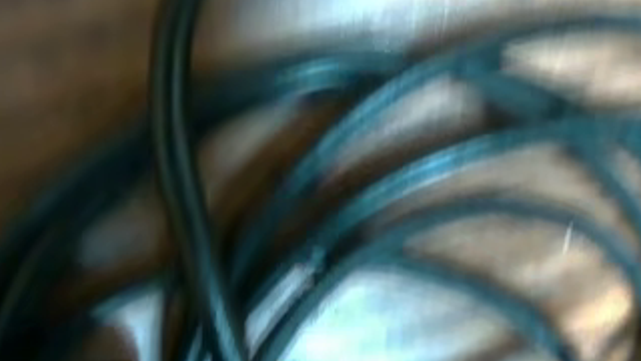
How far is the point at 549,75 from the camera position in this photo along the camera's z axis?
3.91 inches

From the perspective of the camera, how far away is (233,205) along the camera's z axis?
95mm

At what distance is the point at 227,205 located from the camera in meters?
0.095

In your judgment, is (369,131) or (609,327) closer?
(369,131)

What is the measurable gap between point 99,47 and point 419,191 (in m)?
0.049

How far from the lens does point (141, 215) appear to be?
3.66 inches

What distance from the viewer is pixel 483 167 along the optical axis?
102 millimetres

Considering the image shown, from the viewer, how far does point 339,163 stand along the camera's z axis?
0.096 metres

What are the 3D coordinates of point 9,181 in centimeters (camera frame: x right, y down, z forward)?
(-3.9, 0.0, 8.8)

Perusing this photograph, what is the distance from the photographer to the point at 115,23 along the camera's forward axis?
85mm

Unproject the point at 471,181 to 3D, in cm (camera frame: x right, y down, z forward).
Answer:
(2.4, 0.0, 10.2)

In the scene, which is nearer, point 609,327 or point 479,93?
point 479,93

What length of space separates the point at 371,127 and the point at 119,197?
0.118 feet

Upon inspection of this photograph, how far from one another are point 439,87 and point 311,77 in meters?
0.019

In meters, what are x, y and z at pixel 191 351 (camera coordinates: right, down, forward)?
(-0.018, 0.025, 0.098)

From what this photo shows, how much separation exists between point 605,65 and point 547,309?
44 mm

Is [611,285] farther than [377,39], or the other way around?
[611,285]

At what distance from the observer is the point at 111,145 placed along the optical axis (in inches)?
3.50

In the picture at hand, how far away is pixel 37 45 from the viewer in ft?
0.275

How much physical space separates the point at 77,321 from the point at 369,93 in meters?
0.052
